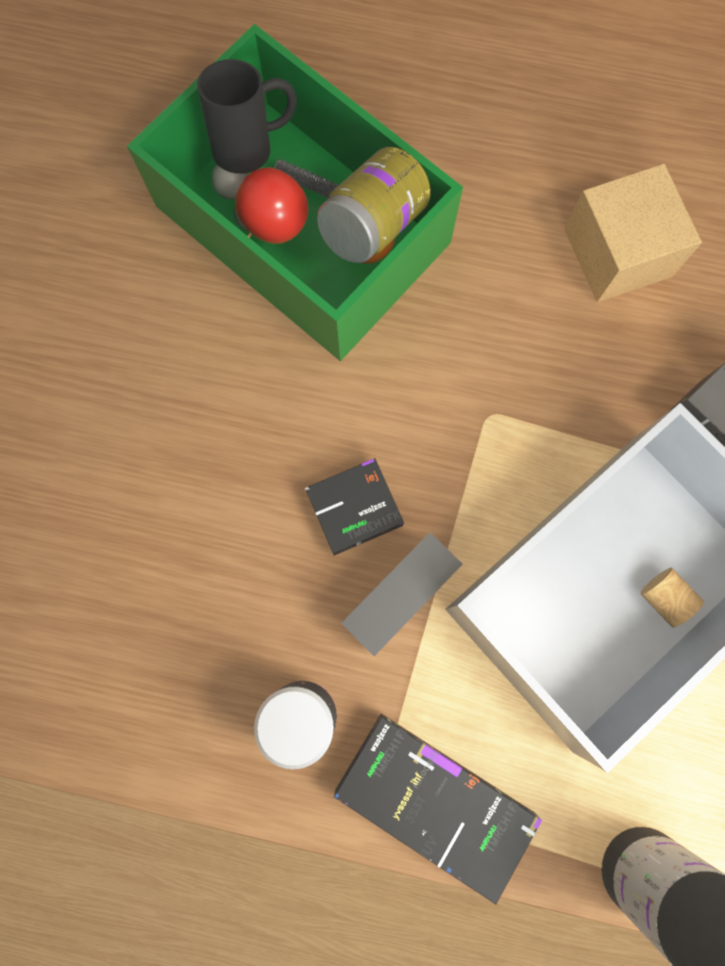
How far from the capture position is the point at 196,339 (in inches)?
36.10

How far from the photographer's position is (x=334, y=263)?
3.056 ft

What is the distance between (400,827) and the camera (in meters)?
0.78

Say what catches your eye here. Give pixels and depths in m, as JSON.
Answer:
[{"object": "box", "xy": [631, 232], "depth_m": 0.850}, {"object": "block", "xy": [401, 593], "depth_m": 0.790}]

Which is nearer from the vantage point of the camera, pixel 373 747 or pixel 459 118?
pixel 373 747

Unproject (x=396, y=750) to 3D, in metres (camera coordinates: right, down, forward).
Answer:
(0.035, 0.270, 0.789)

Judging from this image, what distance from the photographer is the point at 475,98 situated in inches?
38.45

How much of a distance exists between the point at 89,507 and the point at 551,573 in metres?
0.52

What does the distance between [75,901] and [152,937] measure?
0.18 meters

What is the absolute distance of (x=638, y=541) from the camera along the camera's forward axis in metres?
0.87

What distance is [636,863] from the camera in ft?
2.40

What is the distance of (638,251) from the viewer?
84.6 cm

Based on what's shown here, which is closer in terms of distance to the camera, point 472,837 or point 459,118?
point 472,837

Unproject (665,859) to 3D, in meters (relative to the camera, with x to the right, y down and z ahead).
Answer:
(0.273, 0.340, 0.705)

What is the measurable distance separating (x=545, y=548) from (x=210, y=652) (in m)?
0.39

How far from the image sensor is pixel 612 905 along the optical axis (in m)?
0.80

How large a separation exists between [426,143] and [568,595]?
1.879 feet

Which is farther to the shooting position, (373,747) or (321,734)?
(373,747)
